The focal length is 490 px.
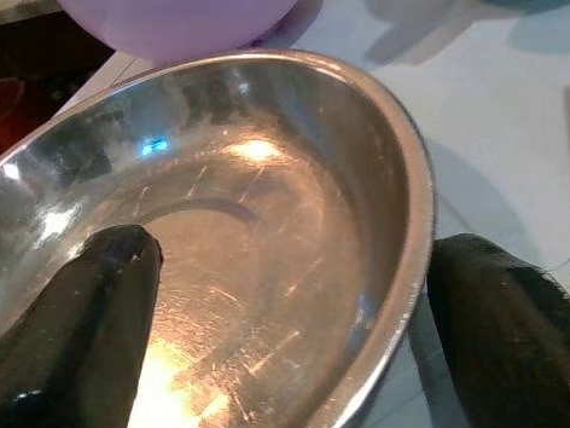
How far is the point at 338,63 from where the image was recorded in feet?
0.46

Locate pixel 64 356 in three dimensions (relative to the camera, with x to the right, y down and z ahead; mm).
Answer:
(-27, 18, 59)

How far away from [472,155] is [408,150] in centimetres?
4.8

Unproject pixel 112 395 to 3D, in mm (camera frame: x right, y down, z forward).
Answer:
(-25, 27, 71)

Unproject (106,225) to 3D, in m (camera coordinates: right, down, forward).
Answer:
(-0.065, 0.004, 0.177)

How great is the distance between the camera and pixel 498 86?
0.526 ft

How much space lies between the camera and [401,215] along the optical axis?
0.10 metres

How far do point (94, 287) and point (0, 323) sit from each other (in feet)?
0.39

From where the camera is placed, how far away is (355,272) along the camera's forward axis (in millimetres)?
122

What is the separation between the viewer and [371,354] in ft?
0.24

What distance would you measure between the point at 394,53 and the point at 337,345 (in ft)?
0.41

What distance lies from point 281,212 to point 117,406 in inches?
3.28

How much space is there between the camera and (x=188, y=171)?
176 millimetres

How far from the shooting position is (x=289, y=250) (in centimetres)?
13.8

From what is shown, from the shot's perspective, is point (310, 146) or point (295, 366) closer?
point (295, 366)

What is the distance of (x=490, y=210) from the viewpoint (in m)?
0.13

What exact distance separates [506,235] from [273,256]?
0.198ft

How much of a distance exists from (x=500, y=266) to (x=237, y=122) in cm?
11.2

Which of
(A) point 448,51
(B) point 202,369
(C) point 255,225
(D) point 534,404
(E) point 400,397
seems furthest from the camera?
(A) point 448,51

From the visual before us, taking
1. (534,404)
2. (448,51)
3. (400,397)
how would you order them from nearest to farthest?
1. (534,404)
2. (400,397)
3. (448,51)

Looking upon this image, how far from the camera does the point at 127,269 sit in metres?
0.08

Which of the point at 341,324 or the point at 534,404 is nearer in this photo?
the point at 534,404

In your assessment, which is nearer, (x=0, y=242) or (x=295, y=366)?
(x=295, y=366)
